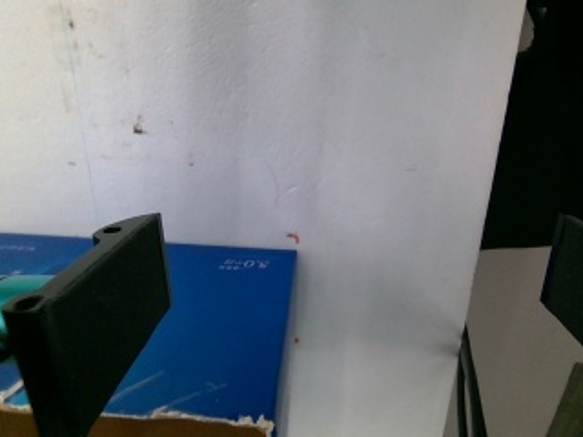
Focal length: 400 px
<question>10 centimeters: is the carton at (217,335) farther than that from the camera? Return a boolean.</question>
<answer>True</answer>
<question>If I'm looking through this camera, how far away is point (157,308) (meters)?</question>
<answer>Approximately 0.093 meters.</answer>
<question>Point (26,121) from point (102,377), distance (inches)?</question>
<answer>Approximately 10.9 inches.</answer>
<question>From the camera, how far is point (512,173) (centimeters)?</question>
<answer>Approximately 34.4 centimeters.</answer>
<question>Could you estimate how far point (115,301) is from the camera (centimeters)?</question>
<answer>Approximately 7.7 centimeters.</answer>
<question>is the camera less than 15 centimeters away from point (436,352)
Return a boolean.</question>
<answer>False</answer>
